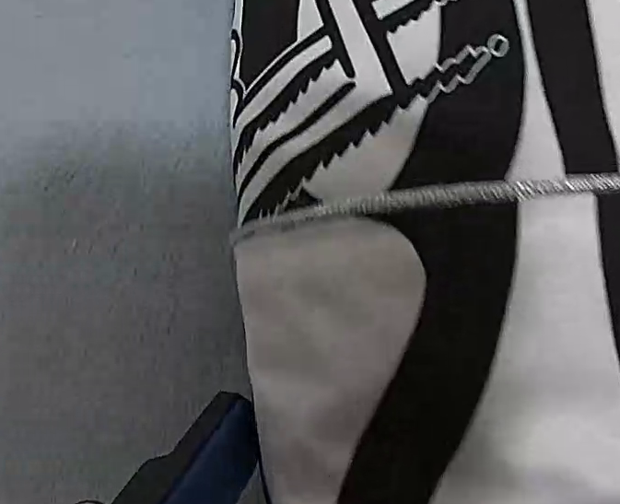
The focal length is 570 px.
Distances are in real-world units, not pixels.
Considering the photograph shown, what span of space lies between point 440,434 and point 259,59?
0.248ft

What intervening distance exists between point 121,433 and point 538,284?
0.092 metres

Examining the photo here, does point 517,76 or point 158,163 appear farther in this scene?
point 158,163

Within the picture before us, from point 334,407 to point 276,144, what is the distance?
0.046 meters

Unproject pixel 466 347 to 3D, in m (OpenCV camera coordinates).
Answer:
(0.024, 0.015, 0.086)

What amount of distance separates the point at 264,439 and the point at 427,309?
4.0 cm

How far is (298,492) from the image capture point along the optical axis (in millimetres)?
96

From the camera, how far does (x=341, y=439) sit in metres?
0.092

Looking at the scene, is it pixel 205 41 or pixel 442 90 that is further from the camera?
pixel 205 41

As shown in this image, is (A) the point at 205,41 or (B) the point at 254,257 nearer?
(B) the point at 254,257

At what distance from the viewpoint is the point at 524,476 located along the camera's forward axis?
86 mm

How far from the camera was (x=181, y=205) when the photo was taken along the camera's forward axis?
0.123 meters

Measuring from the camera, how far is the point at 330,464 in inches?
3.64

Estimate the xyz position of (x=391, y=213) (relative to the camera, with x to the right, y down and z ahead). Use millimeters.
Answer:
(13, -6, 89)

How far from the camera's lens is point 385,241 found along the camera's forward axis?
89 mm

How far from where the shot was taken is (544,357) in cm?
8.6

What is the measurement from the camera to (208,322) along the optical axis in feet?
0.403

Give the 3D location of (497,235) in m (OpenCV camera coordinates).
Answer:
(0.029, -0.003, 0.086)

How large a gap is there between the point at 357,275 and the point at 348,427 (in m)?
0.025

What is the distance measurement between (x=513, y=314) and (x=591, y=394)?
0.85 inches

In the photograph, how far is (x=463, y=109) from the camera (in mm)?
88
